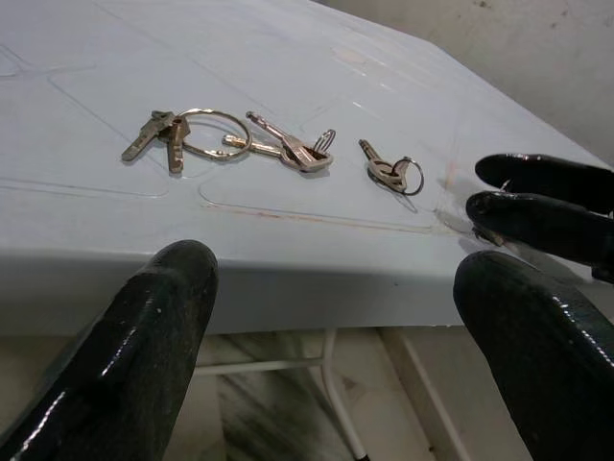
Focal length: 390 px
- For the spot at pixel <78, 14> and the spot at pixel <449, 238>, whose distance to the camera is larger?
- The spot at pixel <78, 14>.
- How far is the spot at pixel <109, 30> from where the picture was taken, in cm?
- 30.7cm.
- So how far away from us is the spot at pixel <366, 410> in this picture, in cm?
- 94.6cm.
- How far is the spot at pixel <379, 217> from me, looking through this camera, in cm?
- 21.7cm.
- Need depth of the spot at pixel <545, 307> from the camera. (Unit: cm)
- 7.0cm.
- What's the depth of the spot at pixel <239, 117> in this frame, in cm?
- 25.3cm.
